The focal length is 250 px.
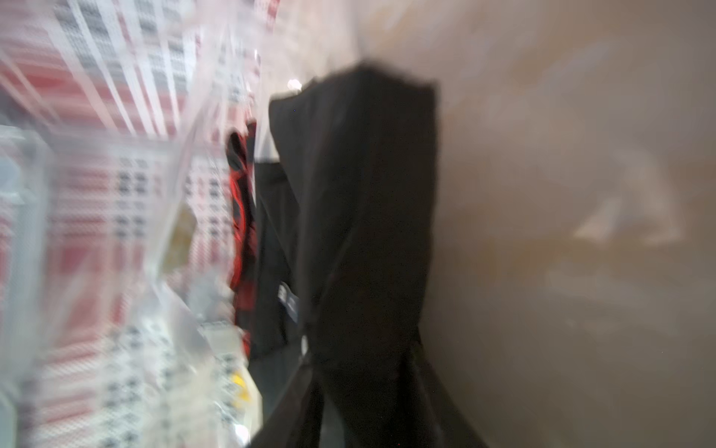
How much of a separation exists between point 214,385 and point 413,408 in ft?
2.693

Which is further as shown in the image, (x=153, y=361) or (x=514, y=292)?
(x=153, y=361)

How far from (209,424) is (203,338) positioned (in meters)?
0.297

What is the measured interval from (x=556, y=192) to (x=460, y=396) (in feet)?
0.240

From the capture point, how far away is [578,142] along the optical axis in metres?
0.062

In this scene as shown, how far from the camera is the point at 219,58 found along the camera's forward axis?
489 millimetres

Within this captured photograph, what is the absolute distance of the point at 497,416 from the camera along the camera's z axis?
0.262 ft

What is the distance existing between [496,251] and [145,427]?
2.925 feet

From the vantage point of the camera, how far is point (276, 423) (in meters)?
0.063

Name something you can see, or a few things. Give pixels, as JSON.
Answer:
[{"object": "dark shirt", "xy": [360, 193]}]

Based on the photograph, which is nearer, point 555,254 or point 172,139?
point 555,254

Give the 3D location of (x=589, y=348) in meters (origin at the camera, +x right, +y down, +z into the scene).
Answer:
(0.056, 0.029, 0.061)

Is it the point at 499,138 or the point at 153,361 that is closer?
the point at 499,138

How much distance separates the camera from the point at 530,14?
71mm

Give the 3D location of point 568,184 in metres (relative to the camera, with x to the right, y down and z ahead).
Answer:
(0.053, -0.009, 0.064)

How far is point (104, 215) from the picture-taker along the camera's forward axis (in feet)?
2.097

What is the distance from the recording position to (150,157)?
0.705 meters

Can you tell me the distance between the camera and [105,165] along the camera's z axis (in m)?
0.654
